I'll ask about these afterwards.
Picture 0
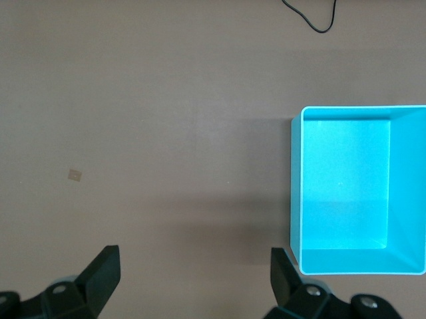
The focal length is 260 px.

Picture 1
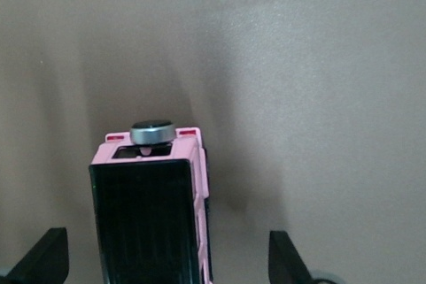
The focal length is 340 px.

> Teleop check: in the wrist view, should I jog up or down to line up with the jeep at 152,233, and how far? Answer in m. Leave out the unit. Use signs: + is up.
0.015
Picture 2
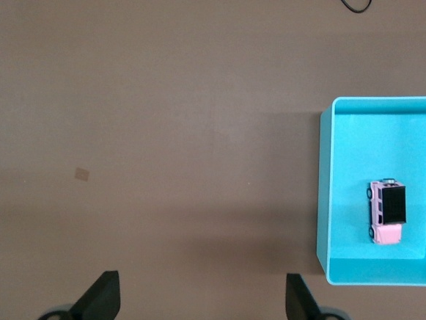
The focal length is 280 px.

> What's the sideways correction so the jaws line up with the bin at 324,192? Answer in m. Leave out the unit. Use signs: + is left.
-0.199
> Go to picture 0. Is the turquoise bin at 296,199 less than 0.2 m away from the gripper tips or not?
No
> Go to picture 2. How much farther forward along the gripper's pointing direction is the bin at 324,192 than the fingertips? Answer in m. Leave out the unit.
0.357
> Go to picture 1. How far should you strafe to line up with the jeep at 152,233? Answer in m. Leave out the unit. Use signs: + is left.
0.006
